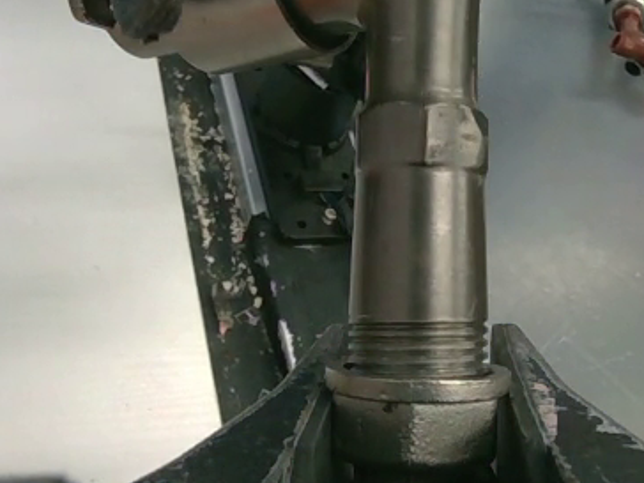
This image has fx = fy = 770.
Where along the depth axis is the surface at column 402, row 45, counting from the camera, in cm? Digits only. 10.5
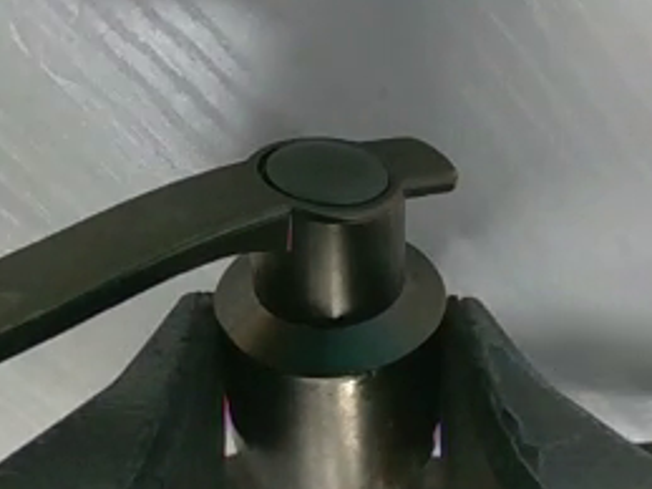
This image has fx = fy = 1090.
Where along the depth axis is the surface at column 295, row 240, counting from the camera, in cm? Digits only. 12.3
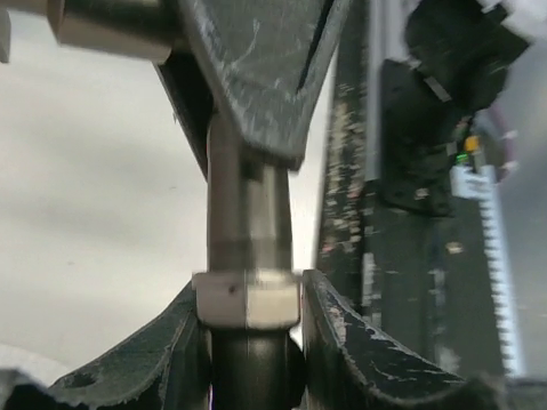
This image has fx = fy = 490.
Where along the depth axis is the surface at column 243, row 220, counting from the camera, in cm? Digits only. 10.4
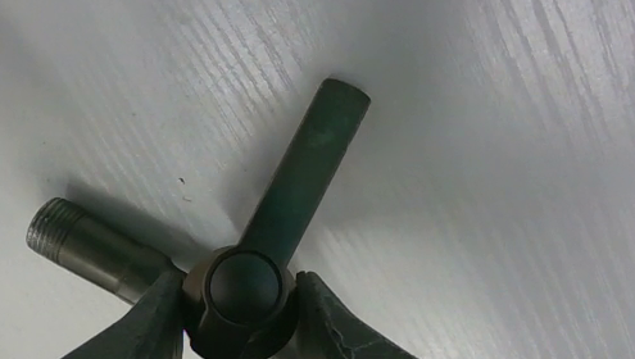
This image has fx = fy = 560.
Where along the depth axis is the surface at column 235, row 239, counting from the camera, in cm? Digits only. 17.3
